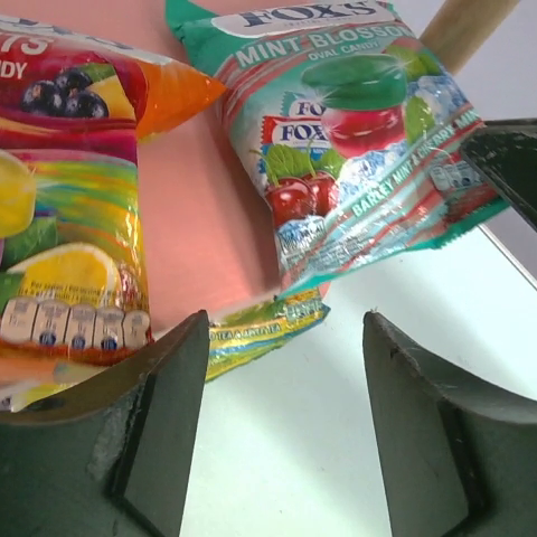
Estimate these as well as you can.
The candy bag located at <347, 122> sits nine centimetres from the gripper's fingertips.
